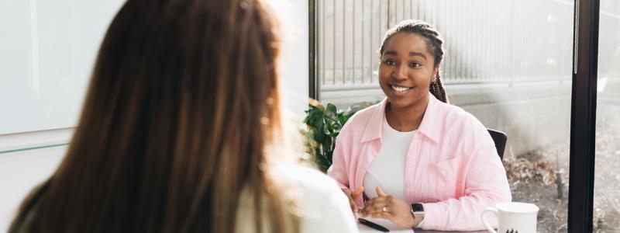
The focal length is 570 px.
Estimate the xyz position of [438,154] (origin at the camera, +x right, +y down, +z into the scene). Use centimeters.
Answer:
(37, 11, 164)

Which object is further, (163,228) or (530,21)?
(530,21)

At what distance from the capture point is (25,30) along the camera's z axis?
2135 millimetres

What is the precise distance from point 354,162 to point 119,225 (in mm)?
1223

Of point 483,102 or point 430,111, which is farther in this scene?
point 483,102

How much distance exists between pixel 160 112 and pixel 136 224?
0.12 meters

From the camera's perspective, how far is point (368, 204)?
4.62 feet

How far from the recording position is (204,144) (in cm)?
60

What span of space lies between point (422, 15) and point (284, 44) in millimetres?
2526

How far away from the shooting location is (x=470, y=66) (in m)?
2.80

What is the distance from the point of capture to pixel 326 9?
354 centimetres

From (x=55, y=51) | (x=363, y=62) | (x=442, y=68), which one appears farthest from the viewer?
(x=363, y=62)

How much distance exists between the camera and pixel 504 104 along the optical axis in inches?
105

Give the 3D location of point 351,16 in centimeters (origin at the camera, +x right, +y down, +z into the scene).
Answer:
(25, -60, 342)

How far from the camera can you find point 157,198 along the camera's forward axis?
0.59 m

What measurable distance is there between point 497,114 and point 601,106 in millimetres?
452

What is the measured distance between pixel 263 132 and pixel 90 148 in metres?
0.19

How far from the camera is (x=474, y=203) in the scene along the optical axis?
1.46 metres

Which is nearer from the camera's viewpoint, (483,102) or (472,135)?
(472,135)

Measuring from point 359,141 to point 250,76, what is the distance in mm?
1181

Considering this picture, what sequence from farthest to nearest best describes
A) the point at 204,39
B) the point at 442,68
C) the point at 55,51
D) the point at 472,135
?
the point at 442,68
the point at 55,51
the point at 472,135
the point at 204,39

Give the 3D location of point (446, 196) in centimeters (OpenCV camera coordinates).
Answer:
(39, 23, 163)

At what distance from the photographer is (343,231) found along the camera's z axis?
2.10 feet
